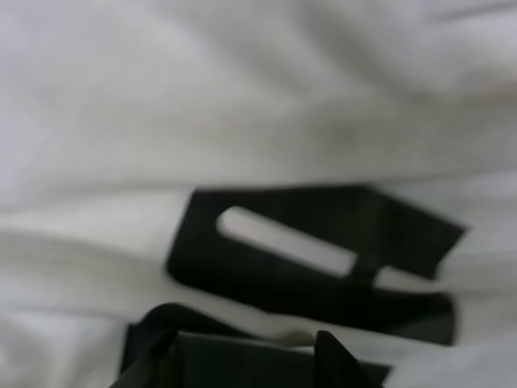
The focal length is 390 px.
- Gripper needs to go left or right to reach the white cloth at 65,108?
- left
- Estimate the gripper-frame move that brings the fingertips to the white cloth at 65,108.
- 4.4 centimeters left, 5.4 centimeters up, 2.4 centimeters forward
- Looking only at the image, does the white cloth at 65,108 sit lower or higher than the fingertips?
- higher
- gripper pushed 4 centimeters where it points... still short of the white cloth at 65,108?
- no
